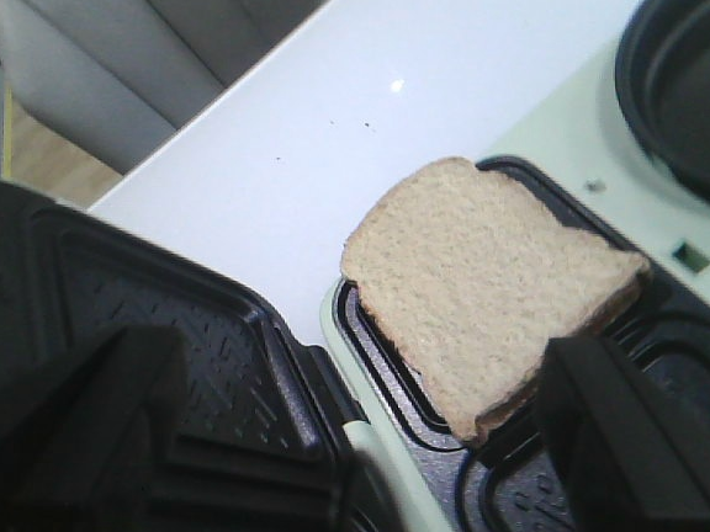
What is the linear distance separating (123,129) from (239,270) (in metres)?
0.606

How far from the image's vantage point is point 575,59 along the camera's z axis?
40.8 centimetres

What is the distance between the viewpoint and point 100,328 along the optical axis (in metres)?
0.206

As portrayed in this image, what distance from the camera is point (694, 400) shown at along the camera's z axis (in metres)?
0.233

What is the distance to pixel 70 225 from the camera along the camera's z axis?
0.233m

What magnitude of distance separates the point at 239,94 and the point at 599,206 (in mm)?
418

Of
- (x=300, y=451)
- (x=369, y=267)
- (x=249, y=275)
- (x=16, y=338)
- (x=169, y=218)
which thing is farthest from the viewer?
(x=169, y=218)

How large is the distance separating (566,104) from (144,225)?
1.308 ft

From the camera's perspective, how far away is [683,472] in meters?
0.077

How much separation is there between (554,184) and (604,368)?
0.717ft

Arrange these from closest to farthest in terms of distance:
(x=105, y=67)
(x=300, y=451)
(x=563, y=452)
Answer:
(x=563, y=452) < (x=300, y=451) < (x=105, y=67)

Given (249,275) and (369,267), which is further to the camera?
(249,275)

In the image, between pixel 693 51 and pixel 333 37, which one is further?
pixel 333 37

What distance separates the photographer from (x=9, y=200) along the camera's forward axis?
217mm

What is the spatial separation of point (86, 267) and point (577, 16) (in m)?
0.369

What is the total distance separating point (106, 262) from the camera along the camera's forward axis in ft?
0.796

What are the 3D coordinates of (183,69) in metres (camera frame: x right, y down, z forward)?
(-0.287, -0.329, 1.016)

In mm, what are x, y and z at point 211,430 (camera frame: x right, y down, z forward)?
(-48, 55, 210)

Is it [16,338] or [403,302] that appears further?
[403,302]

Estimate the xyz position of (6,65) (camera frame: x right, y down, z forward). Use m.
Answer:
(-0.490, -0.283, 0.866)

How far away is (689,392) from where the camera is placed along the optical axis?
0.771 feet

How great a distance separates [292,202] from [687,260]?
0.992ft

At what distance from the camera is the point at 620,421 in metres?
0.086
